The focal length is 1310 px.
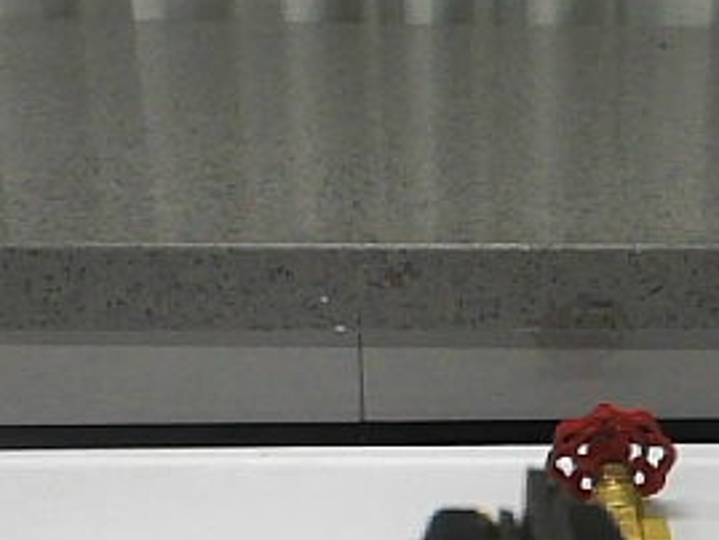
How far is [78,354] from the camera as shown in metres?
0.605

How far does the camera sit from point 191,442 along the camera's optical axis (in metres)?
0.620

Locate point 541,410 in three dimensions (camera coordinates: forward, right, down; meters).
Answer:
(0.599, 0.084, 0.065)

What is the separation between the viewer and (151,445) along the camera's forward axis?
62.2 centimetres

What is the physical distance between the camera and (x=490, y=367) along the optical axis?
0.591 meters

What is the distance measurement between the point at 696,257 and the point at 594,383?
0.261 feet

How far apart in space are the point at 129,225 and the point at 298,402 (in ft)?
0.357

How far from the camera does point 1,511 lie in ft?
1.845

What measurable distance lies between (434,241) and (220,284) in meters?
0.094

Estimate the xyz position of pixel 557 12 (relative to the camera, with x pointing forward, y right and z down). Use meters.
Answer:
(1.095, 0.166, -0.217)

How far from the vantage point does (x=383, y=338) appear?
58.8 centimetres

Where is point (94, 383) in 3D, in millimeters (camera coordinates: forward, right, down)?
(612, -118, 52)

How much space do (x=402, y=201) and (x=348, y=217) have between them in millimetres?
33

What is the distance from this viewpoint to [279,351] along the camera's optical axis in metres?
0.597

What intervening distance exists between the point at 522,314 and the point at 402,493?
0.093 metres

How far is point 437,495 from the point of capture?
1.818ft

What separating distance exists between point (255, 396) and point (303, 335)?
41mm

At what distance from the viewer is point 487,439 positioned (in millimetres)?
604
